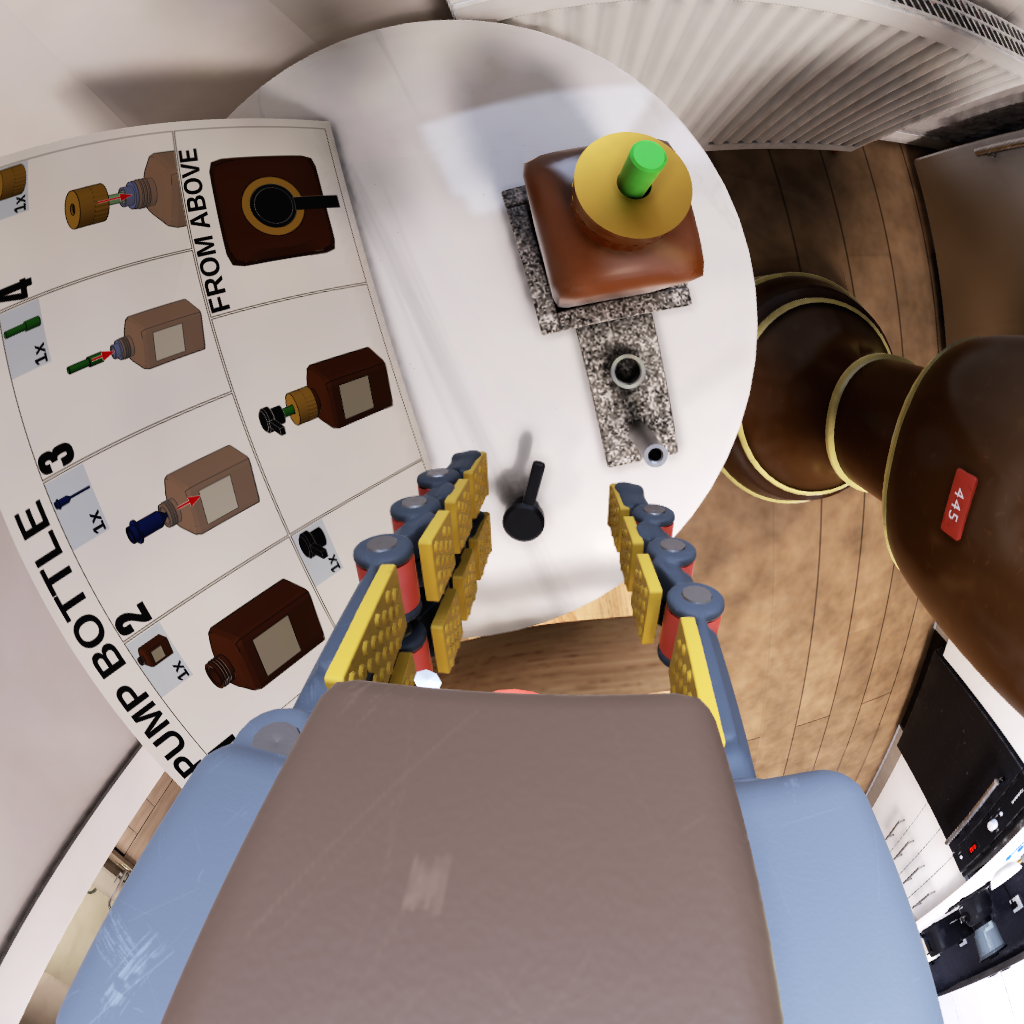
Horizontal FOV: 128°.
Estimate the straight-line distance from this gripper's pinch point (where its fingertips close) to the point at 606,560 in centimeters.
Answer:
25.1

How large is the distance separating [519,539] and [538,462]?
66mm

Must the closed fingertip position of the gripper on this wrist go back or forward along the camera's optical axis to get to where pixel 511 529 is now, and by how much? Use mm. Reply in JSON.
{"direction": "forward", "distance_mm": 200}

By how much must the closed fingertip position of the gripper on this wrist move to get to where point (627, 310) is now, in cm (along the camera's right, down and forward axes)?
(6.6, -14.3, 12.0)

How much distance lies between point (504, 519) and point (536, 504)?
0.093 feet

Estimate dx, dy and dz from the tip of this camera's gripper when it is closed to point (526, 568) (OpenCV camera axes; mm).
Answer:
(0, 47, 248)

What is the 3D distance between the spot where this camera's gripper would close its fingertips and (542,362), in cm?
21.2

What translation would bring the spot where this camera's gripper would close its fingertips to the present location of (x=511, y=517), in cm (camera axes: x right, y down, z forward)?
(-1.4, 0.0, 19.6)

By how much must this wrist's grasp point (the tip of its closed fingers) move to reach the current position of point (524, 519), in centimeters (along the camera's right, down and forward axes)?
(-0.3, 0.1, 19.6)

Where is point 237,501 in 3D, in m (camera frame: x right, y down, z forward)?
(-0.170, -0.007, 0.250)

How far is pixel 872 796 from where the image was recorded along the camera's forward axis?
160.4 cm

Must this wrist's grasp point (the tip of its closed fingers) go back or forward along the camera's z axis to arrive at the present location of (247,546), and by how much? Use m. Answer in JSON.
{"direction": "forward", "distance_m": 0.087}

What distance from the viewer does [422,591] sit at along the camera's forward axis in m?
0.135

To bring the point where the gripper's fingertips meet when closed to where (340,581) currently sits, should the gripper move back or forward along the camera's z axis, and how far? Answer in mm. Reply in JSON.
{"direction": "forward", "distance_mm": 143}

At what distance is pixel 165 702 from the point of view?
205 mm

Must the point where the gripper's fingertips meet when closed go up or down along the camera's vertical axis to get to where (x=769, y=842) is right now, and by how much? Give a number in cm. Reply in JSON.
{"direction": "down", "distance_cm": 3.0}

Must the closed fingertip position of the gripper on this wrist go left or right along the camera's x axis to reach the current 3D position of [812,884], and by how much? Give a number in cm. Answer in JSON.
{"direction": "right", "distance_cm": 1.7}

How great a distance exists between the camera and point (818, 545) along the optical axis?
44.84 inches

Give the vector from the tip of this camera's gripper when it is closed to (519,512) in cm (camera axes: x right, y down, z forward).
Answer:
(-0.7, -0.4, 19.4)

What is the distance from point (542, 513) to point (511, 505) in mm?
25
